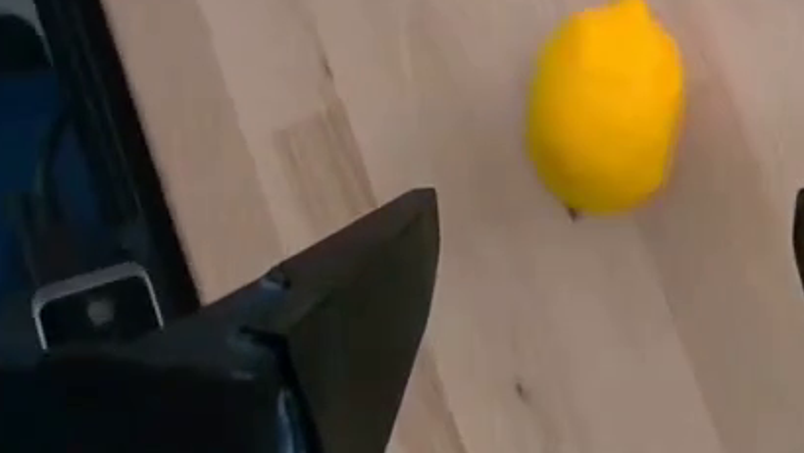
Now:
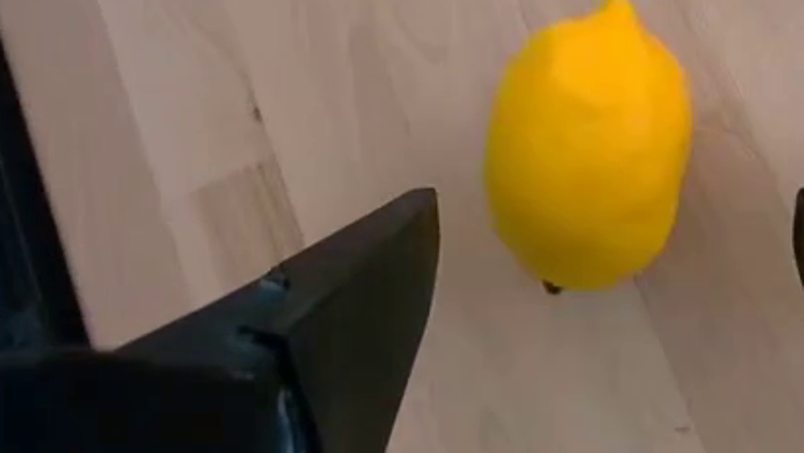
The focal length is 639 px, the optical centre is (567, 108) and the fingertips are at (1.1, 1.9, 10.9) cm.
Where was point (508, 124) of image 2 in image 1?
[543, 93]
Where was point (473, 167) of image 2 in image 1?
[510, 122]
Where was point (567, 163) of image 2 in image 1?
[590, 127]
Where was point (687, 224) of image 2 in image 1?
[680, 170]
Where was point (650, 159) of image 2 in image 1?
[654, 126]
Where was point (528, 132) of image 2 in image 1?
[559, 101]
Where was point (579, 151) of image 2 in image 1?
[599, 119]
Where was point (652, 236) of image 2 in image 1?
[652, 180]
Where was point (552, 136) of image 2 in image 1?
[578, 105]
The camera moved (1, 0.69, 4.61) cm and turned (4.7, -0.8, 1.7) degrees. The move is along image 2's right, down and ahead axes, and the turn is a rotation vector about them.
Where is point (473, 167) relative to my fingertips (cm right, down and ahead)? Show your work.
In image 1: (510, 122)
Lens distortion: small
With the camera's turn undone = (510, 122) rotated by (-4.7, 0.8, -1.7) degrees = (520, 176)
Parallax in x = 520 - 473 = 47 px
Pixels from centre = 520 - 567 = -47 px
Depth = (focal length * move right - pixels from centre * move ahead) / parallax = (639 * 1 - (-47) * 4.61) / 47 = (639 - (-216.67)) / 47 = 855.67 / 47 = 18.2 cm
Right of the camera = (x - centre x) * depth / focal length = (473 - 567) * 18.2 / 639 = -2.7 cm
Down from the camera = (y - centre y) * depth / focal length = (167 - 108) * 18.2 / 639 = 1.7 cm
From the fingertips = (right, down, depth) - fingertips = (-2.7, 1.7, 18.2) - (1.1, 1.9, 10.9) = (-3.8, -0.2, 7.3) cm
Between the fingers? no
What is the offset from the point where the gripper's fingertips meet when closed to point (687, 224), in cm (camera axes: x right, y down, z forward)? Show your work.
In image 1: (680, 170)
Lens distortion: small
With the camera's turn undone = (680, 170) rotated by (-4.7, 0.8, -1.7) degrees = (693, 220)
Parallax in x = 693 - 687 = 6 px, too small to triangulate
Depth by eye: about 17.4 cm
Right of the camera = (x - centre x) * depth / focal length = (687 - 567) * 17.4 / 639 = 3.3 cm
Down from the camera = (y - centre y) * depth / focal length = (224 - 108) * 17.4 / 639 = 3.2 cm
From the fingertips = (right, down, depth) - fingertips = (3.3, 3.2, 17.4) - (1.1, 1.9, 10.9) = (2.2, 1.3, 6.5) cm
Between the fingers? no
